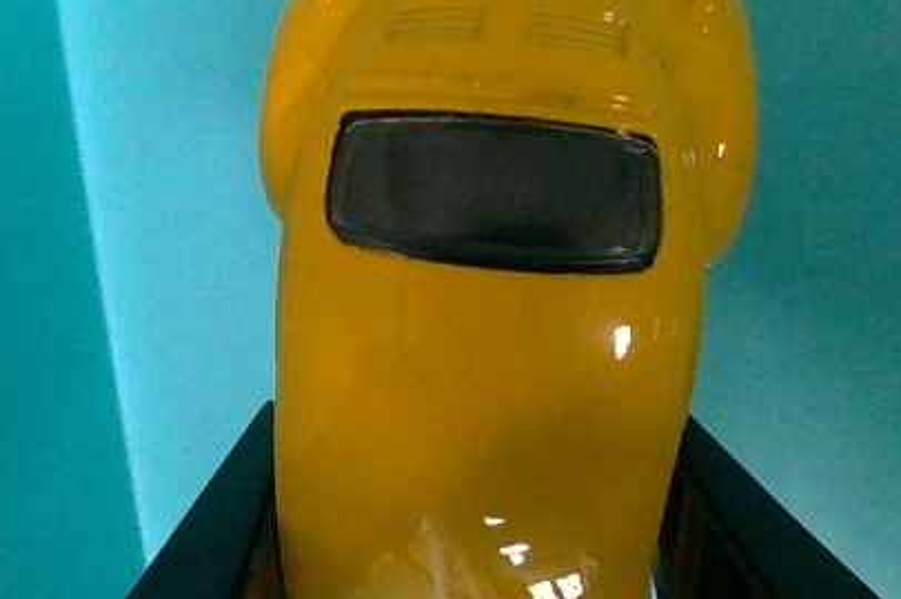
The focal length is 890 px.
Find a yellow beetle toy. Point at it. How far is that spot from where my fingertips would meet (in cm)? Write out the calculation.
Where the fingertips would meet: at (449, 410), depth: about 10.2 cm
Yellow beetle toy: at (482, 347), depth: about 7.1 cm
Ahead = object depth - fingertip depth = 7.1 - 10.2 = -3.1 cm
Right of the fingertips: about 0.0 cm
Down from the fingertips: about -1.1 cm
Distance = sqrt(ahead^2 + right^2 + down^2) = sqrt((-3.1)^2 + 0.0^2 + (-1.1)^2) = 3.3 cm
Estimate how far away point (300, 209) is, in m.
0.08
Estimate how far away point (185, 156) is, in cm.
19.1
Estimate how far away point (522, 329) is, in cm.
7.1
